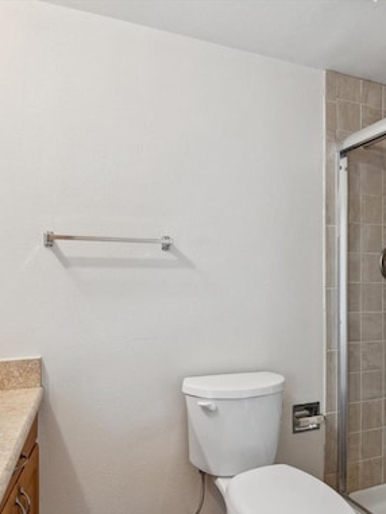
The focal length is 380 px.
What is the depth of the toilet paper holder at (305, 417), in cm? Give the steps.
Edges: (307, 402), (307, 432)
Physical span ≈ 14.2 cm
Apparent span = 432 − 402 = 30 px
Distance = focal length × physical span ÷ apparent span = 380 × 14.2 ÷ 30 = 179.9 cm
